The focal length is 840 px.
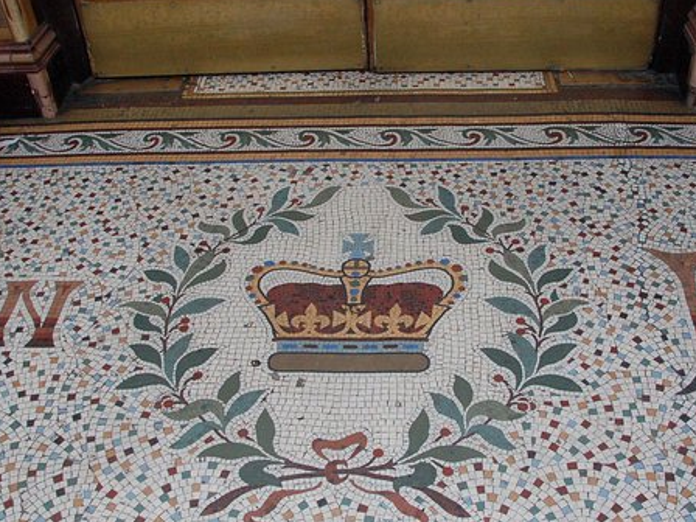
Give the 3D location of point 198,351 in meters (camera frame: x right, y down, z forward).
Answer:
(-0.35, 0.22, 2.04)

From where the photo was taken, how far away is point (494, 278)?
2145 millimetres

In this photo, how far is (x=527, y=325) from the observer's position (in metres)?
2.02

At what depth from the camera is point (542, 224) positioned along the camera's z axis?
2.30 meters

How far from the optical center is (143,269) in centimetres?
227

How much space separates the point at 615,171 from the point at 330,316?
3.29ft

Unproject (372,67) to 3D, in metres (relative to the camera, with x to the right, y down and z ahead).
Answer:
(0.09, -0.70, 3.04)

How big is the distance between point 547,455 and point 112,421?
0.94 m

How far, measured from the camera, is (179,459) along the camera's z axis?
1.81 meters

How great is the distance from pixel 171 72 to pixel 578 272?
1.70 meters

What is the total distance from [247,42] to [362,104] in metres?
0.49

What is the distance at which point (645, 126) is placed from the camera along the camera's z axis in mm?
2648

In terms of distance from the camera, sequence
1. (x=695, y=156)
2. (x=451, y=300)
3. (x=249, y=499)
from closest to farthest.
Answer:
(x=249, y=499) < (x=451, y=300) < (x=695, y=156)

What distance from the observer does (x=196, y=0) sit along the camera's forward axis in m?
2.92

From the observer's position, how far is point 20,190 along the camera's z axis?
2593 mm

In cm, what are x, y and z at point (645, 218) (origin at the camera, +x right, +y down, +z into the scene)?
(83, -12, 229)

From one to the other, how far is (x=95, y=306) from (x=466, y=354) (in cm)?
94

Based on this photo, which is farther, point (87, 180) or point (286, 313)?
point (87, 180)

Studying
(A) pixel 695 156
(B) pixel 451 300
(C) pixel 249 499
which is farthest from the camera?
(A) pixel 695 156

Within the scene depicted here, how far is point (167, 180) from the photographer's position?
2.58m

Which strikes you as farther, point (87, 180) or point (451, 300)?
point (87, 180)

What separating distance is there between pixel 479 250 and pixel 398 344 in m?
0.39
